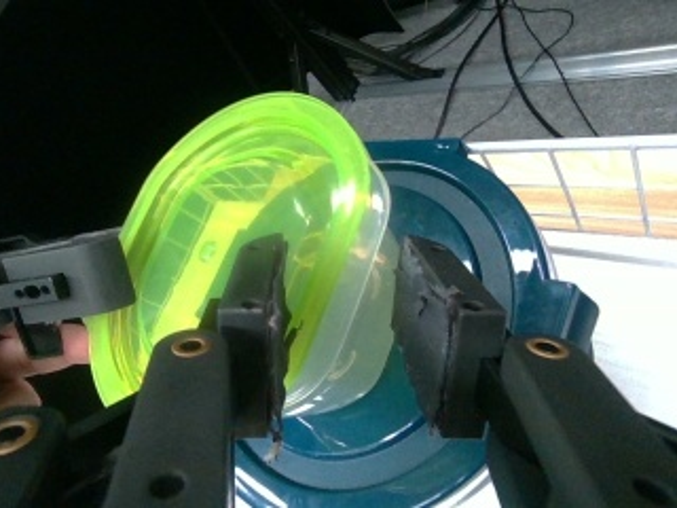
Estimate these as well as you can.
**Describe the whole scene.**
A clear container with a translucent yellow-green lid is tilted near the jaws of a black gripper, with a round, glossy teal-blue object beneath it. Another gripper-like part and some human fingers are at the left edge. Behind are a dark area, black cables on a grey carpet-like surface, and a white wire grid over something wood-coloured.

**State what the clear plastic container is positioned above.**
The clear container is above a round, dark teal-blue object.

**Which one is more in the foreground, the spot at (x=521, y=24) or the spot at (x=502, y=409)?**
The spot at (x=502, y=409).

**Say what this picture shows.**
A black gripper's jaws are on either side of part of a clear plastic container with a bright yellow-green lid, above a round teal-blue object.

